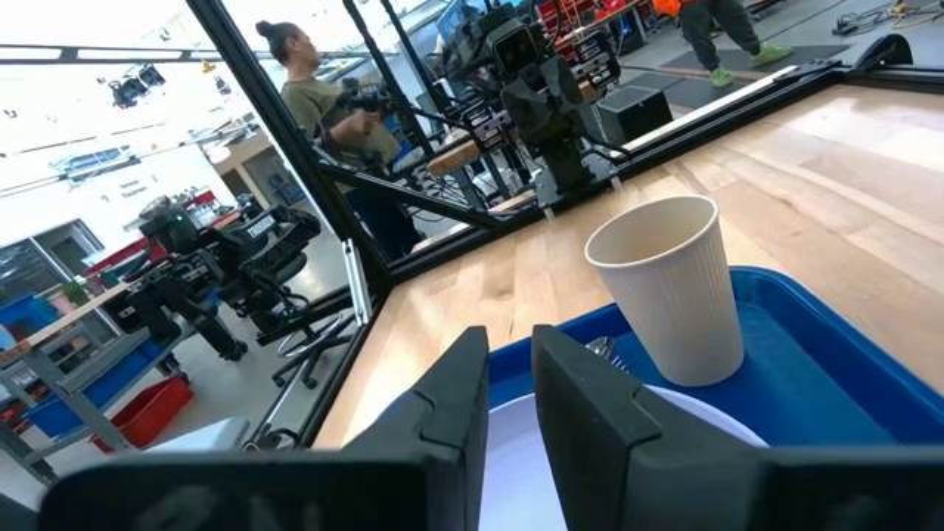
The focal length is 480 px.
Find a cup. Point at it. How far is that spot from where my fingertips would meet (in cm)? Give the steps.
Where the fingertips would meet: pixel (516, 345), depth ≈ 10.9 cm
Cup: pixel (680, 331), depth ≈ 28.6 cm
Forward = object depth − fingertip depth = 28.6 − 10.9 = 17.7 cm
Right of the fingertips ≈ 11.7 cm
Down from the fingertips ≈ 2.2 cm
Straight-line distance = √(forward² + right² + down²) = √(17.7² + 11.7² + 2.2²) = 21.3 cm
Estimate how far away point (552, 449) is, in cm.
8.8
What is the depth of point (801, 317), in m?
0.298
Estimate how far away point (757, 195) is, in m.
0.488
